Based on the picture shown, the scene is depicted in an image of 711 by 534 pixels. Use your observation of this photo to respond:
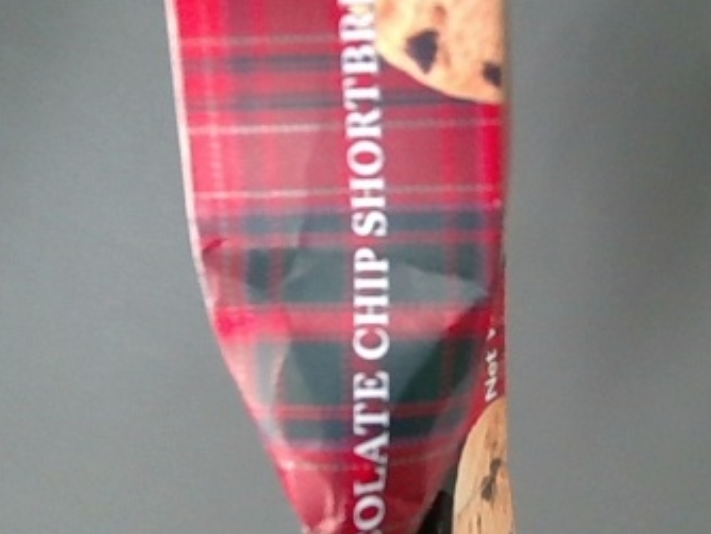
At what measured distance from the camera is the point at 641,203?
532mm

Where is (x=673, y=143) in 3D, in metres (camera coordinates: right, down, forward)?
(0.210, -0.082, 0.523)

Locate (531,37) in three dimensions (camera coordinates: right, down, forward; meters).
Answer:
(0.112, -0.147, 0.516)

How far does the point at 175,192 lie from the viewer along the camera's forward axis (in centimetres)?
55.1

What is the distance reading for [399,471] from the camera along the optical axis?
0.11 m

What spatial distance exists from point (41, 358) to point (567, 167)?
37.4cm

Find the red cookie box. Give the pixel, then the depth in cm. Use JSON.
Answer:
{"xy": [371, 249], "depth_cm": 10.2}

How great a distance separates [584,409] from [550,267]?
105mm

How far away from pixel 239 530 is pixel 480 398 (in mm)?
526

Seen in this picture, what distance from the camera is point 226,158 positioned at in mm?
103

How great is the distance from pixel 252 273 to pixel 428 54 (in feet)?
0.11

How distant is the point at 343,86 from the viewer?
0.10 meters

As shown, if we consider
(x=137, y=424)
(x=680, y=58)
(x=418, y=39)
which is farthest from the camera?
(x=137, y=424)

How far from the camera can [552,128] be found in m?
0.53

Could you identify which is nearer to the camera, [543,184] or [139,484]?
[543,184]

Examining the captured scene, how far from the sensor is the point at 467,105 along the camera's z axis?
0.10 m

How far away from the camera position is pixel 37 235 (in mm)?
565

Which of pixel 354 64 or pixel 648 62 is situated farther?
pixel 648 62
